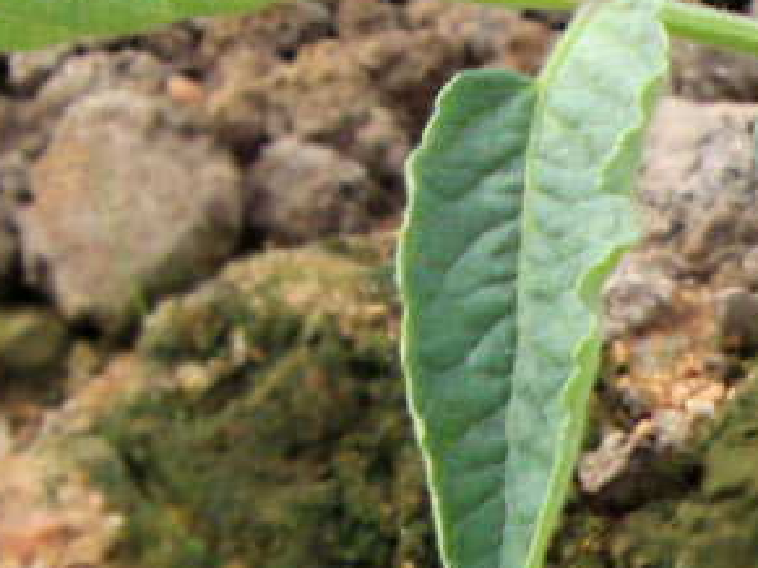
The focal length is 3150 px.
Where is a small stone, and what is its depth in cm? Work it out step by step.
Pixel: (128, 207)
Edge pixels: (66, 316), (181, 113)
Size in the image = √((181 - 66)² + (316 - 113)²) = 233 px
Actual size ≈ 2.4 cm
Distance from the camera = focal length · actual size / size in the image = 3150 · 2.4 / 233 = 32.4 cm
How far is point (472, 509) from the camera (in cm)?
23.9
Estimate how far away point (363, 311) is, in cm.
30.4
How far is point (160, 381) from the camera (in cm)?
31.2
